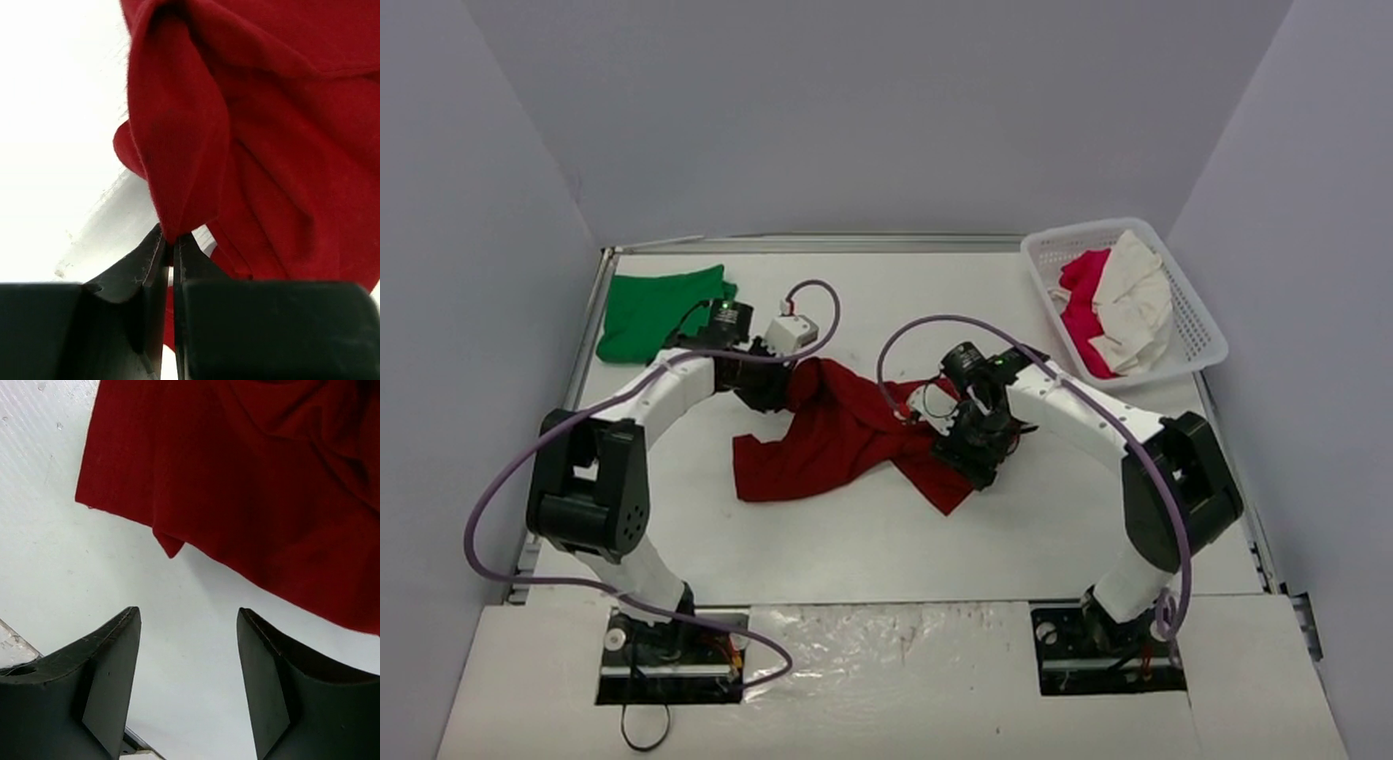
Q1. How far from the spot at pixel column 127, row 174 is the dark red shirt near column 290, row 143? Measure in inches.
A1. 3.8 inches.

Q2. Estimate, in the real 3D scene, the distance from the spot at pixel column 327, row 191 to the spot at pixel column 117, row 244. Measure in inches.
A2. 5.2 inches.

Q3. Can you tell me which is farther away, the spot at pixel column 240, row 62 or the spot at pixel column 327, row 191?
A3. The spot at pixel column 327, row 191.

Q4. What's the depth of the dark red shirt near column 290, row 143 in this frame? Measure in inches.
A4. 6.7 inches.

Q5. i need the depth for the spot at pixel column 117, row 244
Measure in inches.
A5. 8.0 inches.

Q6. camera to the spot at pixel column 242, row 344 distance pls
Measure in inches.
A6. 1.1 inches.

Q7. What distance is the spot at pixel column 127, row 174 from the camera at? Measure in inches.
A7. 7.6 inches.

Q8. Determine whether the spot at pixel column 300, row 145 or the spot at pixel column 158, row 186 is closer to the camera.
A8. The spot at pixel column 158, row 186.

